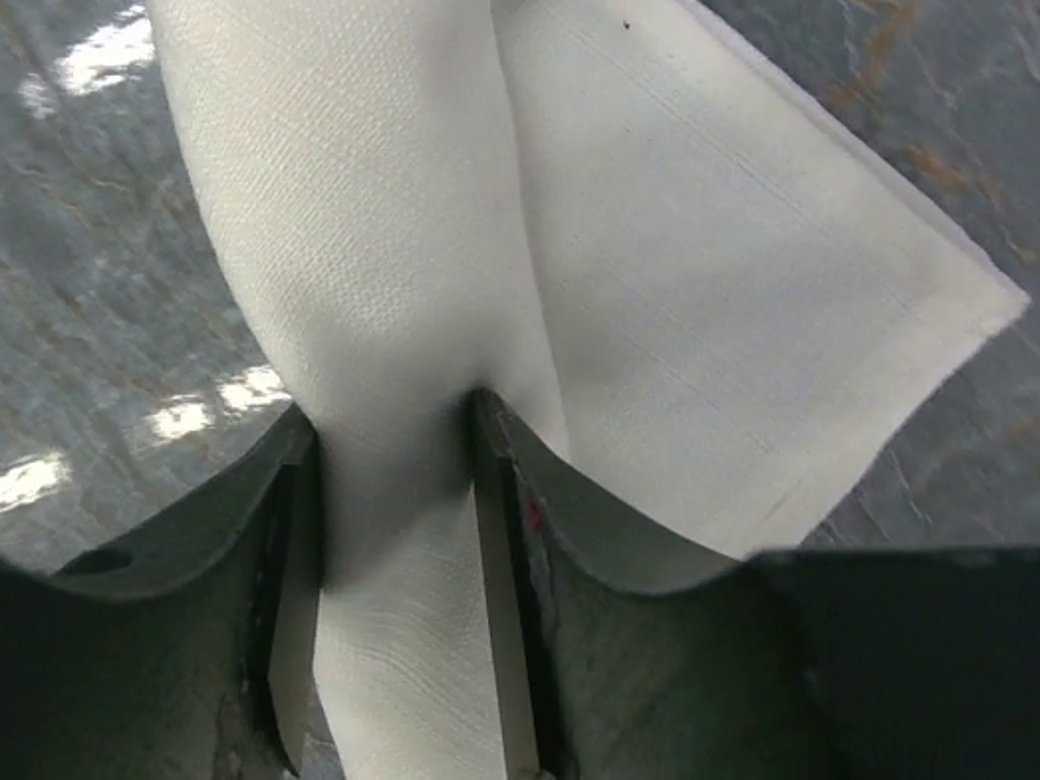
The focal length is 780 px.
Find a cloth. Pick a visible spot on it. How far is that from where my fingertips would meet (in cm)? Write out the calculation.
Where the fingertips would meet: pixel (401, 414), depth ≈ 14.9 cm
Cloth: pixel (487, 159), depth ≈ 12.9 cm
Ahead = object depth - fingertip depth = 12.9 - 14.9 = -2.0 cm
Right of the fingertips ≈ 1.5 cm
Down from the fingertips ≈ -4.5 cm
Total distance = √(ahead² + right² + down²) = √((-2.0)² + 1.5² + (-4.5)²) = 5.1 cm
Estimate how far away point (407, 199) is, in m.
0.122
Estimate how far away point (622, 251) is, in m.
0.148
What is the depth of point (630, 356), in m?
0.153
